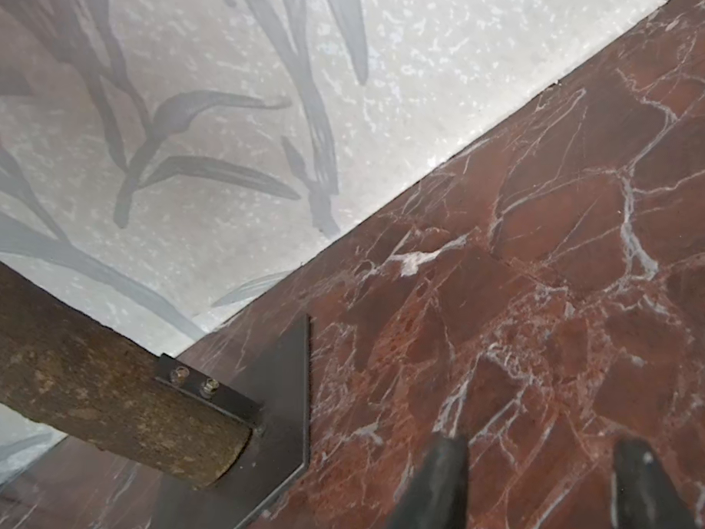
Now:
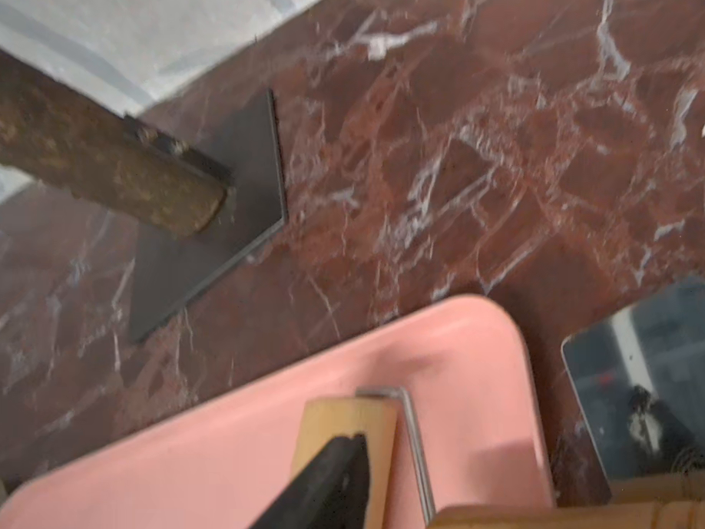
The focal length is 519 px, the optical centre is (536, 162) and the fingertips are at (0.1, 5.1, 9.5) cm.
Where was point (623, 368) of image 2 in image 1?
out of view
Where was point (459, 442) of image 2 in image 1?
out of view
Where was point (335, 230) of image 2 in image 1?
[355, 474]
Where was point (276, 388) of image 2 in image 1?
out of view
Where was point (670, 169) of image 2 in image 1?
out of view
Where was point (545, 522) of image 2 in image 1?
out of view
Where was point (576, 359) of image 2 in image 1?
out of view
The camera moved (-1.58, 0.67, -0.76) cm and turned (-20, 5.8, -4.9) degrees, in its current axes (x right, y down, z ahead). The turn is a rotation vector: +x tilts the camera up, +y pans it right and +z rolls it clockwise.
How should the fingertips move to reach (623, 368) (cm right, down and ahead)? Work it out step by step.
Match in image 1: out of view, so can't triangulate
Depth ≈ 19.9 cm
Right of the camera ≈ 3.4 cm
Down from the camera ≈ 7.4 cm
Offset = (right, down, depth) - fingertips = (3.4, 7.4, 19.9) - (0.1, 5.1, 9.5) = (3.3, 2.3, 10.4) cm
Between the fingers? no
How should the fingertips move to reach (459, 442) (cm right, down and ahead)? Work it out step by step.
Match in image 1: out of view, so can't triangulate
Depth ≈ 22.5 cm
Right of the camera ≈ -3.3 cm
Down from the camera ≈ 11.3 cm
Offset = (right, down, depth) - fingertips = (-3.3, 11.3, 22.5) - (0.1, 5.1, 9.5) = (-3.4, 6.2, 13.0) cm
Between the fingers? no
